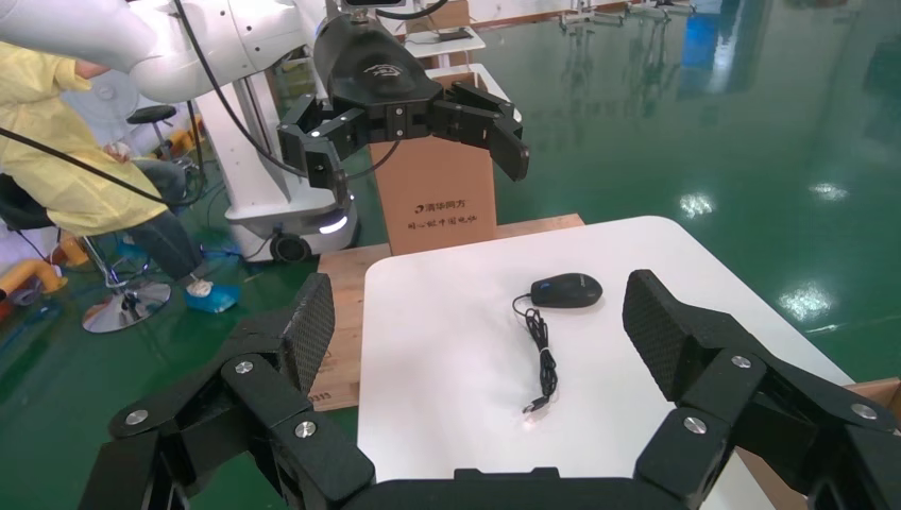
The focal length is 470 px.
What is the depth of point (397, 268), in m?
0.79
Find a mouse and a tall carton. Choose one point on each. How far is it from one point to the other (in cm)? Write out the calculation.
Mouse: pixel (566, 289), depth ≈ 68.4 cm
Tall carton: pixel (437, 198), depth ≈ 155.2 cm
Gap in the image plane ≈ 33.4 cm
Depth gap = 155.2 − 68.4 = 86.8 cm
Straight-line distance = √(gap in the image plane² + depth gap²) = √(33.4² + 86.8²) = 93.0 cm
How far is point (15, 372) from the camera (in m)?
1.94
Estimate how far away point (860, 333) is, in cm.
154.6
